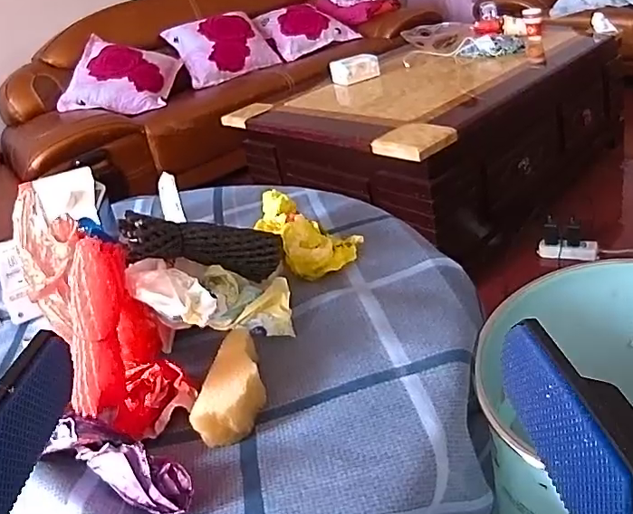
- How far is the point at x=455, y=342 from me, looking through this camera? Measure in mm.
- 360 millimetres
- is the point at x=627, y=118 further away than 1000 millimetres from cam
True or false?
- True
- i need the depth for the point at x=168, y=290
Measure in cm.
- 32.5 centimetres
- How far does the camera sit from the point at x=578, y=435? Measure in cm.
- 8.9 centimetres
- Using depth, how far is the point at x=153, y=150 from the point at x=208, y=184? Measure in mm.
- 291 millimetres
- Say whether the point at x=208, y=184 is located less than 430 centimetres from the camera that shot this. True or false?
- True
